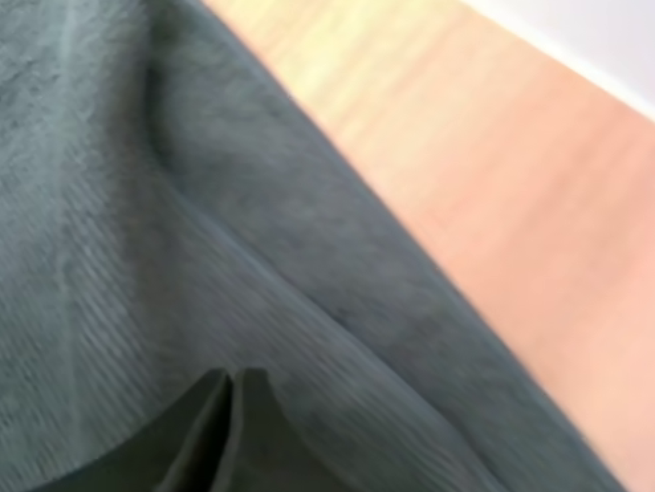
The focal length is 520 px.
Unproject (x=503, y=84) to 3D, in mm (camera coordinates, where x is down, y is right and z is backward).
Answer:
(-47, 51, -153)

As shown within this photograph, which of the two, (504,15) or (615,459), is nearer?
(615,459)

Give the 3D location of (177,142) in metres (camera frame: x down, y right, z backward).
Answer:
(-0.031, -0.045, -0.153)

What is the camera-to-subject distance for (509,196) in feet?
0.479

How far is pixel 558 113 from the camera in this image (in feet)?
0.491

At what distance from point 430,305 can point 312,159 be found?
0.054 metres

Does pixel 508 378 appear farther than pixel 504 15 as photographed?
No

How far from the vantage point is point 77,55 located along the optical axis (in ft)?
0.527

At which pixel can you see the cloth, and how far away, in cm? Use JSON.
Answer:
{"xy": [9, 232], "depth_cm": 15.4}

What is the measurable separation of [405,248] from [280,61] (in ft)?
0.230

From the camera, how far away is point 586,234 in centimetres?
14.2

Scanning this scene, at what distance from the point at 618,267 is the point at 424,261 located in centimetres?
5.0

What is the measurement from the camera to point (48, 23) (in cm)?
16.5

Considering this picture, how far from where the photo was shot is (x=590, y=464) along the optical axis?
127mm

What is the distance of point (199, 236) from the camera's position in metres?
0.146

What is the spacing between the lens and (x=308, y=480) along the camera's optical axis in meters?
0.067

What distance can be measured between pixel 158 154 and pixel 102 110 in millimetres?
22
